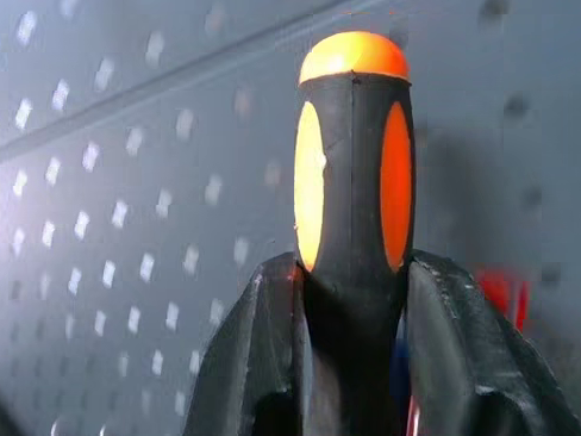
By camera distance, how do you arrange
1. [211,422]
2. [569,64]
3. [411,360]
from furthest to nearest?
[569,64], [411,360], [211,422]

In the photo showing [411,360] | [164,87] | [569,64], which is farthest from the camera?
[164,87]

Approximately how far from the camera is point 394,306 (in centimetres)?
9.0

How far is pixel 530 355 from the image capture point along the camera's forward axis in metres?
0.067

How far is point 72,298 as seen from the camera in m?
0.208

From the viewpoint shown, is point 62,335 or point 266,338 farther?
point 62,335

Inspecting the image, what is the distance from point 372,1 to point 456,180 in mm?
53

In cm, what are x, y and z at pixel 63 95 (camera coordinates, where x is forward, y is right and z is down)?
(18.1, -8.5, -4.6)

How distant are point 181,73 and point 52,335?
14.2 centimetres

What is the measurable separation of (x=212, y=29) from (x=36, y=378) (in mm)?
196

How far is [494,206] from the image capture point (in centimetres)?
12.7

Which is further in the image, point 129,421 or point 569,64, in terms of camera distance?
point 129,421

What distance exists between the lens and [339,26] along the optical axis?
0.130m

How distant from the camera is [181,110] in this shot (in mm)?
160

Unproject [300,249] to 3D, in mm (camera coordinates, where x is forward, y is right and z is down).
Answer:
(96, 2, 6)

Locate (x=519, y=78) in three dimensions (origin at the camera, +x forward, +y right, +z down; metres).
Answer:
(0.114, 0.057, -0.035)

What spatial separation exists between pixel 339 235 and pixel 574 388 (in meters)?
0.102

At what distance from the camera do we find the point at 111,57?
16.6 centimetres

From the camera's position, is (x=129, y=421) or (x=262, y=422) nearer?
(x=262, y=422)

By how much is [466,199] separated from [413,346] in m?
0.059

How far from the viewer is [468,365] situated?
2.53 inches

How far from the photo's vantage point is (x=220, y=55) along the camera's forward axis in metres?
0.148

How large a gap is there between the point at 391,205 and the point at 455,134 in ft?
0.167
